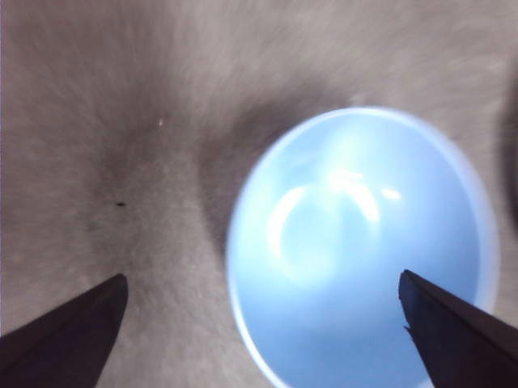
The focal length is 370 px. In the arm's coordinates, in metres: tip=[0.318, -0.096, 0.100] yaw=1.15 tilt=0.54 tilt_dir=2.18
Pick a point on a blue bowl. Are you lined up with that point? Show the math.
Blue bowl: pixel (362, 196)
Going straight down, the gripper lands at: (233, 267)
Error right in the image ≈ 0.079 m
Error up in the image ≈ 0.036 m
Image right, in the arm's axes = (cos(yaw), sin(yaw)) = (cos(1.15), sin(1.15)) = (0.408, 0.913)
Image up, in the arm's axes = (-sin(yaw), cos(yaw)) = (-0.913, 0.408)
Move = error right · image right + error up · image up = 0.079 · (0.408, 0.913) + 0.036 · (-0.913, 0.408) = (-0.001, 0.087) m
Target = tip + move = (0.318, -0.096) + (-0.001, 0.087) = (0.317, -0.009) m
Distance to move = √((-0.001)² + 0.087²) = 0.087 m
Lined up (within 0.02 m)? 0.087 ≥ 0.02, so no
